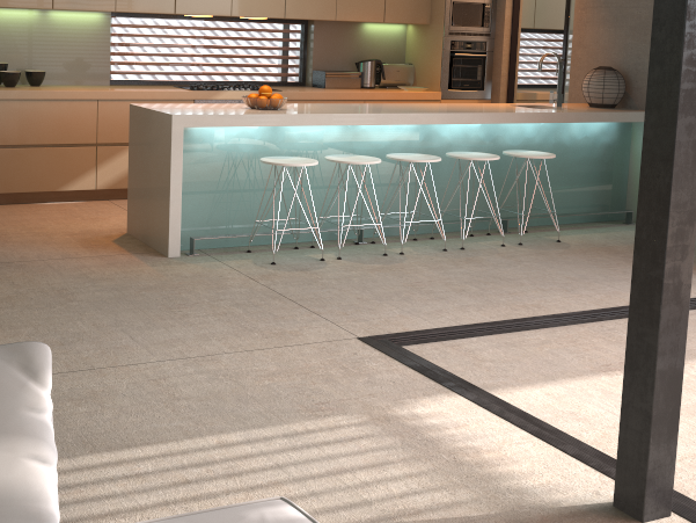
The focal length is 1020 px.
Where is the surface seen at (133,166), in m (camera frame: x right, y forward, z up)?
(-1.45, 6.84, 0.64)

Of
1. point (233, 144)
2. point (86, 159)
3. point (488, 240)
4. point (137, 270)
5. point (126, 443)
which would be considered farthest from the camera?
point (86, 159)

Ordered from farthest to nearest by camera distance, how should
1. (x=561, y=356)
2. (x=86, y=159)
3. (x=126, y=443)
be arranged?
(x=86, y=159), (x=561, y=356), (x=126, y=443)

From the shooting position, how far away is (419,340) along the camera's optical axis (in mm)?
5026

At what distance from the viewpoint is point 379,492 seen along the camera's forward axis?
340cm

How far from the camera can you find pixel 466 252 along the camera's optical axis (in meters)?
7.04

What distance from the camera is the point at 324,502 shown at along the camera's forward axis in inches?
130

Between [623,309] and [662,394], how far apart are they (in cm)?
261

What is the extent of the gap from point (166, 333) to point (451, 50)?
564 centimetres

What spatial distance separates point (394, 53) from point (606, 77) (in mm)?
2406

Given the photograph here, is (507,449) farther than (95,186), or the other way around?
(95,186)

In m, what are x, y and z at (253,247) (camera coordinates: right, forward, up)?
(-0.63, 6.81, 0.09)

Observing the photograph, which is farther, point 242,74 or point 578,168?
point 242,74

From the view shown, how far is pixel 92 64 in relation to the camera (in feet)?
27.9

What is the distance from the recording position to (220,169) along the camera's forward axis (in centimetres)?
662

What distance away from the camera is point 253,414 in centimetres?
396

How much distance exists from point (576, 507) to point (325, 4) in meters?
6.54

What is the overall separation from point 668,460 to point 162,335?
2397 millimetres

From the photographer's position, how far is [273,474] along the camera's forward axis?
3.46 metres

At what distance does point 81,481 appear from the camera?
130 inches

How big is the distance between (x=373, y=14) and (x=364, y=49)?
21.3 inches

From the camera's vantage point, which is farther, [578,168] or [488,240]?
[578,168]

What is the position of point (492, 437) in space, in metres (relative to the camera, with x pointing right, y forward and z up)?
(0.52, 3.91, -0.64)
